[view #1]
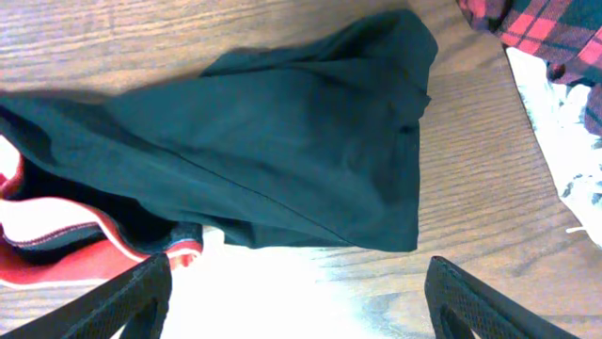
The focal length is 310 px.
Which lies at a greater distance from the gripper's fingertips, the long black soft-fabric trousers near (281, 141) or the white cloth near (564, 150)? white cloth
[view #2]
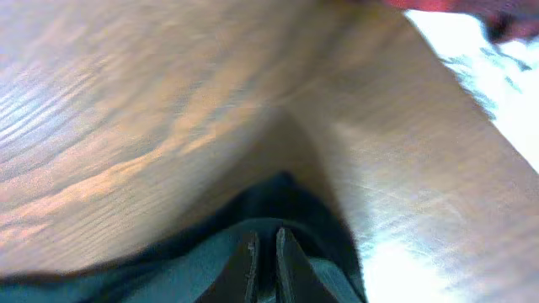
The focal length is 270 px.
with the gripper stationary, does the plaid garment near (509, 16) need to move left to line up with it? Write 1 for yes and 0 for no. 1
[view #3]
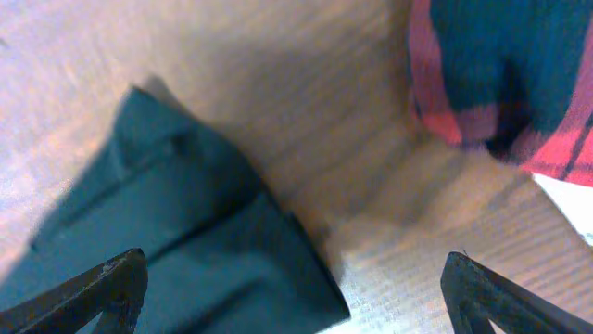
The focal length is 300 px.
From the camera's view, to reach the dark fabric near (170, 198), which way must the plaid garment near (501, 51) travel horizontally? left
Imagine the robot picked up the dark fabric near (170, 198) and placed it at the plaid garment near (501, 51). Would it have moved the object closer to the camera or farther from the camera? closer
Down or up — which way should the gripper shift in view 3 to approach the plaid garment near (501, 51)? up
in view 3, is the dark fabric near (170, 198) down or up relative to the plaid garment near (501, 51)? down
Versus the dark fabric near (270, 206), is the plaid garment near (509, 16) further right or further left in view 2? right
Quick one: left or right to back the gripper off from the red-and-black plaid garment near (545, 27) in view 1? left
